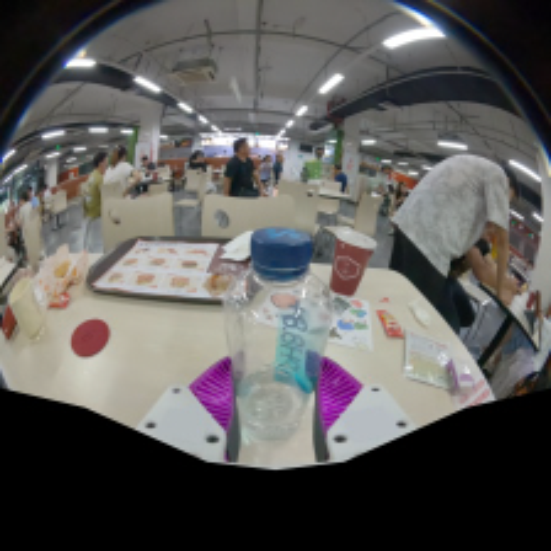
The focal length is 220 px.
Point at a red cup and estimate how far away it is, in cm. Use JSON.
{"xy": [355, 252], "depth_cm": 39.3}
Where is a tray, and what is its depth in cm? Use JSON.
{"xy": [107, 261], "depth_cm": 41.8}
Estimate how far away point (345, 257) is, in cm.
40.9
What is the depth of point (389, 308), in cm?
42.1
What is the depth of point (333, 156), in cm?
576.8
